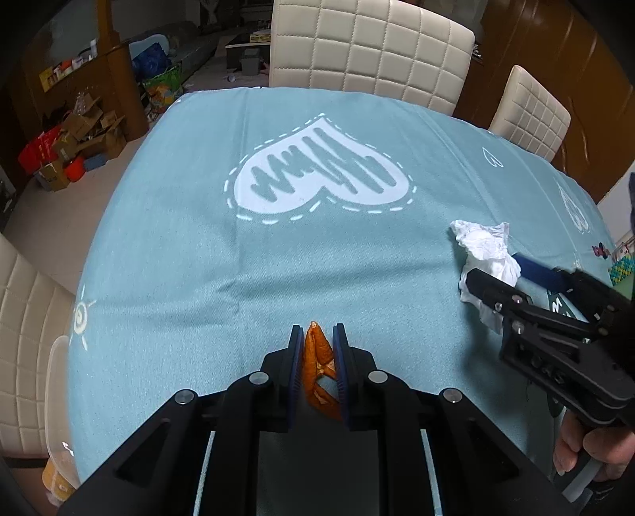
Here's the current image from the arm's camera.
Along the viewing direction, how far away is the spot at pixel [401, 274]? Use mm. 159
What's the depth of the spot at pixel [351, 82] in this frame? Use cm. 35.2
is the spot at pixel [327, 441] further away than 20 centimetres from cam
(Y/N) N
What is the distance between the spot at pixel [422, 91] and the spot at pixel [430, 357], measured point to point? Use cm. 49.2
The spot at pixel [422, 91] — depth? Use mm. 360
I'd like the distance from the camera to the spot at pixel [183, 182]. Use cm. 17.4
